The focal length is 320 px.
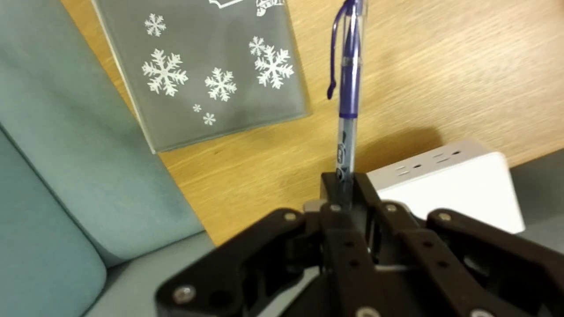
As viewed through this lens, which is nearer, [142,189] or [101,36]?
[101,36]

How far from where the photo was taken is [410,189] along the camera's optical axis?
244 mm

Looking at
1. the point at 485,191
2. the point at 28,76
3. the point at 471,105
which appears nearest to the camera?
the point at 485,191

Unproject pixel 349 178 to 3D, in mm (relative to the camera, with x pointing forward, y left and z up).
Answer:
(165, -33, -9)

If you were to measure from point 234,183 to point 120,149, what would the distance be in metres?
0.42

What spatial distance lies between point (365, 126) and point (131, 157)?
0.53 metres

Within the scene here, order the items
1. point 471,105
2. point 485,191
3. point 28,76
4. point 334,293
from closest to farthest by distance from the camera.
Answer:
point 334,293
point 485,191
point 471,105
point 28,76

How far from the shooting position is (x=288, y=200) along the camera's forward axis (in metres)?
0.35

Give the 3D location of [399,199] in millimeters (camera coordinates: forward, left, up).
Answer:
(248, -88, -30)

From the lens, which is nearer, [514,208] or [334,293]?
[334,293]

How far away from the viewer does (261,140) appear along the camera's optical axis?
1.094 feet

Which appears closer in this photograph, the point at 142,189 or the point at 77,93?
the point at 77,93

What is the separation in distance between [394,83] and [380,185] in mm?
105

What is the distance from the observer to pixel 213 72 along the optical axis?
1.020 feet

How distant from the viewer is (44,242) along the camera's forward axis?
2.199 ft

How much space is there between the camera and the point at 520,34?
0.905 ft

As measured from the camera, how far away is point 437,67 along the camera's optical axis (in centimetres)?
29.2

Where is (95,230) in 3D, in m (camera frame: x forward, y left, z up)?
(0.748, 0.437, -0.162)

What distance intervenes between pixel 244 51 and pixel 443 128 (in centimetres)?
20.2

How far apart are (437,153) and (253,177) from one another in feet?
0.59

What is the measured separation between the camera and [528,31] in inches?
10.80

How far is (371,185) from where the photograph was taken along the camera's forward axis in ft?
0.50

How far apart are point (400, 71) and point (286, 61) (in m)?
0.10
